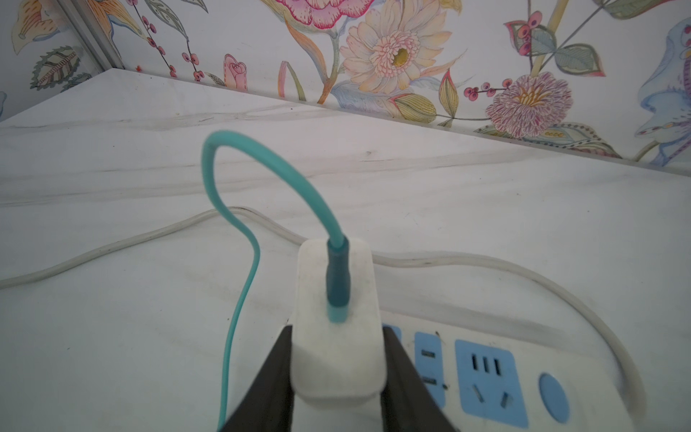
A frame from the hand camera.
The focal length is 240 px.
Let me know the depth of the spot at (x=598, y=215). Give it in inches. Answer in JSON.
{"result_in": 10}
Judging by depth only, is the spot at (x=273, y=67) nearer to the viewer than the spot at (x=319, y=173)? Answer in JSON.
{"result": false}
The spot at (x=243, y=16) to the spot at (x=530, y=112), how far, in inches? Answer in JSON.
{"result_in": 17}
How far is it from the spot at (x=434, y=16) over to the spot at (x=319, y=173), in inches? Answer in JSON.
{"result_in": 9}
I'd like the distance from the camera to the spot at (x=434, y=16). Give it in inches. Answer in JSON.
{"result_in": 11}
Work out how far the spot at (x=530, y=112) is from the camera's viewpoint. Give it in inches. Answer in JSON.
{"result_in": 13}
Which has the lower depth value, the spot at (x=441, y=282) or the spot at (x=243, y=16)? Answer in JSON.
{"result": "spot at (x=441, y=282)"}
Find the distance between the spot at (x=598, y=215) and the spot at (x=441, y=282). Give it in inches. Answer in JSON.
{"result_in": 8}
